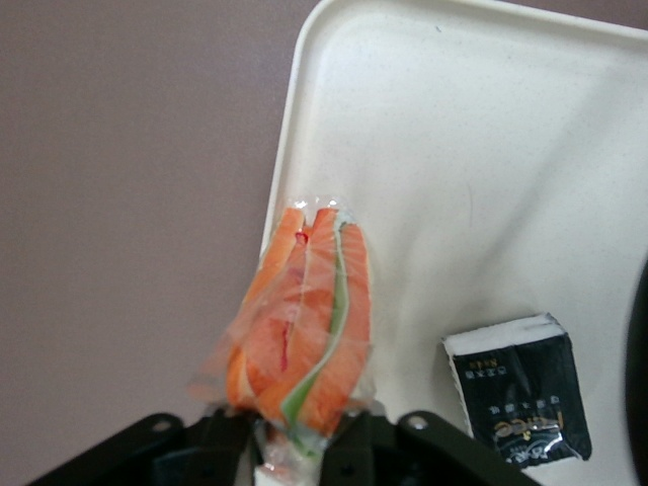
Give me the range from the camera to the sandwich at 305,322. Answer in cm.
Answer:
12.2 cm
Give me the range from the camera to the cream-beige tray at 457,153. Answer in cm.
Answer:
18.2 cm
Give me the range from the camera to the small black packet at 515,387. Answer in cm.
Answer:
17.8 cm
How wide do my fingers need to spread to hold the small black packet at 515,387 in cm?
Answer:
5.2 cm
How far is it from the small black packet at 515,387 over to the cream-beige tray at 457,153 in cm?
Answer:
11.2 cm
